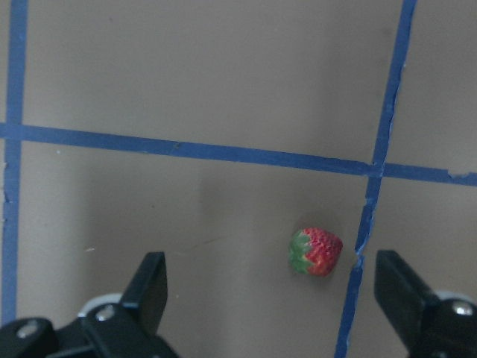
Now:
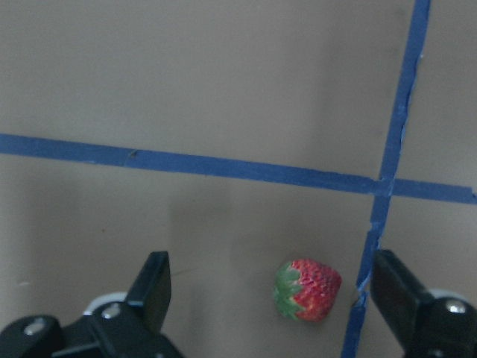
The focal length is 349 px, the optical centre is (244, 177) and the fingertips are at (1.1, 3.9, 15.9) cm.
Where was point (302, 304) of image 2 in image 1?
[312, 260]
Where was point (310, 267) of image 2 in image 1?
[318, 233]
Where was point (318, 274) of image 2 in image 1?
[324, 238]
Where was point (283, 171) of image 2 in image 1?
[295, 158]
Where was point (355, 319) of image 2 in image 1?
[354, 278]
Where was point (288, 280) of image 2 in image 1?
[300, 243]
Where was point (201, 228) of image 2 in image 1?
[229, 204]
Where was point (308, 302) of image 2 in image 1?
[316, 259]
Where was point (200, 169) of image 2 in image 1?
[230, 157]
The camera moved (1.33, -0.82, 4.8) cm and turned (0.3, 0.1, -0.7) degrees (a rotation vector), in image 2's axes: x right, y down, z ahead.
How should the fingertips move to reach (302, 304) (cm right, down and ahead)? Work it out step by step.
Same point in image 1: (312, 260)
Lens distortion: small
Corrected for the turn = (312, 260) rotated by (-0.3, -0.1, 0.7) degrees = (310, 263)
Disparity in y = 263 − 304 = -41 px
Pixels from centre = 263 − 177 = 86 px
Depth = (focal length × move down − pixels from centre × move ahead) / disparity = (349 × (-0.82) − 86 × 4.8) / (-41) = (-286.18 − 412.8) / (-41) = -698.98 / (-41) = 17.0 cm
Right of the camera = (x − centre x) × depth / focal length = (302 − 244) × 17.0 / 349 = 2.8 cm
Down from the camera = (y − centre y) × depth / focal length = (304 − 177) × 17.0 / 349 = 6.2 cm
From the fingertips = (right, down, depth) − fingertips = (2.8, 6.2, 17.0) − (1.1, 3.9, 15.9) = (1.7, 2.3, 1.1) cm
Would the fingertips close on that exact spot? no
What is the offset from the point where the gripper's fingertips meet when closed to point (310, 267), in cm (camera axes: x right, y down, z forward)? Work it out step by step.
Same point in image 1: (318, 233)
Lens distortion: small
Corrected for the turn = (318, 233) rotated by (-0.3, -0.1, 0.7) degrees = (317, 236)
Disparity in y = 236 − 267 = -31 px
Pixels from centre = 236 − 177 = 59 px
Depth = (focal length × move down − pixels from centre × move ahead) / disparity = (349 × (-0.82) − 59 × 4.8) / (-31) = (-286.18 − 283.2) / (-31) = -569.38 / (-31) = 18.4 cm
Right of the camera = (x − centre x) × depth / focal length = (310 − 244) × 18.4 / 349 = 3.5 cm
Down from the camera = (y − centre y) × depth / focal length = (267 − 177) × 18.4 / 349 = 4.7 cm
From the fingertips = (right, down, depth) − fingertips = (3.5, 4.7, 18.4) − (1.1, 3.9, 15.9) = (2.4, 0.8, 2.5) cm
Would the fingertips close on that exact spot? no
